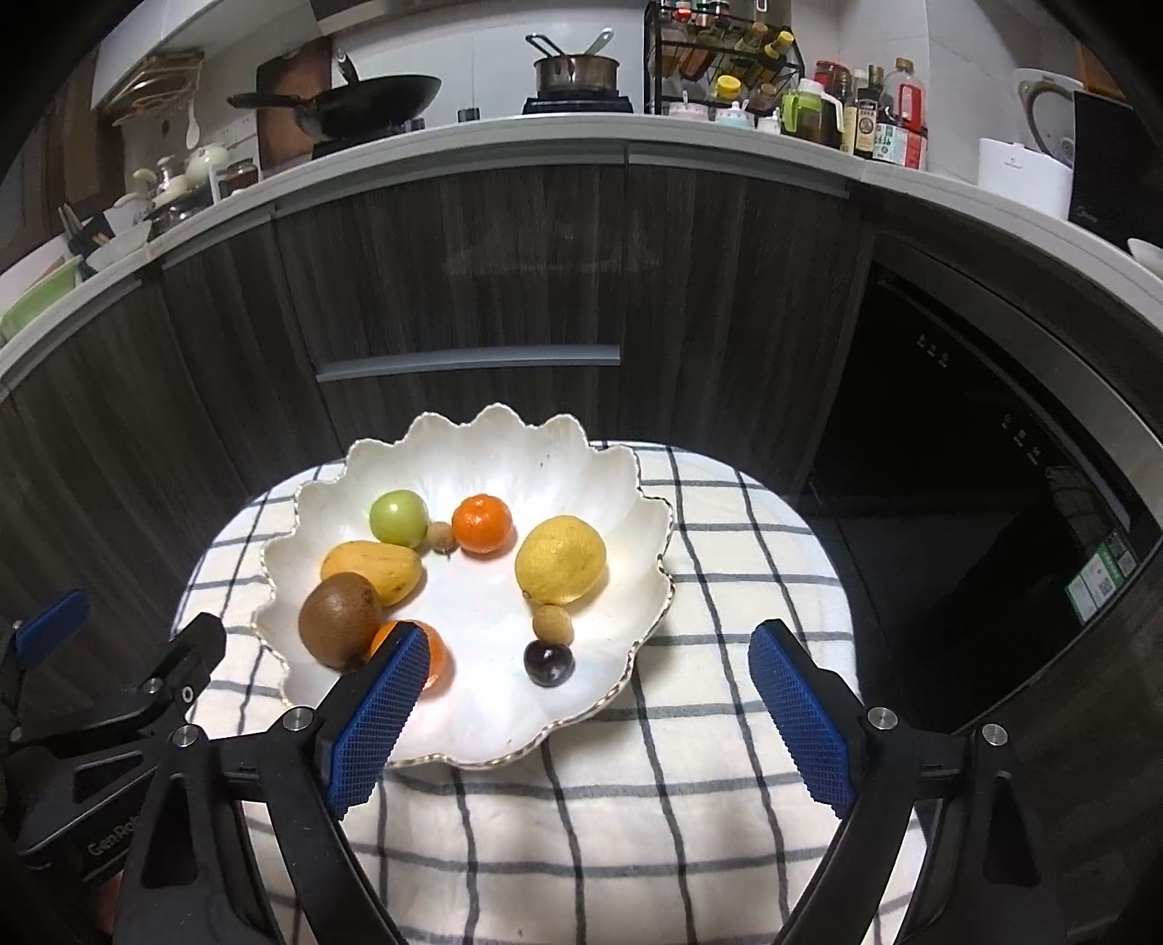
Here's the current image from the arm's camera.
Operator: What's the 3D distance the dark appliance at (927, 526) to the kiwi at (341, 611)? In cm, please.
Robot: 66.2 cm
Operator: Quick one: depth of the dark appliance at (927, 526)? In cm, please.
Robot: 48.7 cm
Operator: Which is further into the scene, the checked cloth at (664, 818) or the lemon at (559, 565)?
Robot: The lemon
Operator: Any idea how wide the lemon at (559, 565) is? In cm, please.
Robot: 5.2 cm
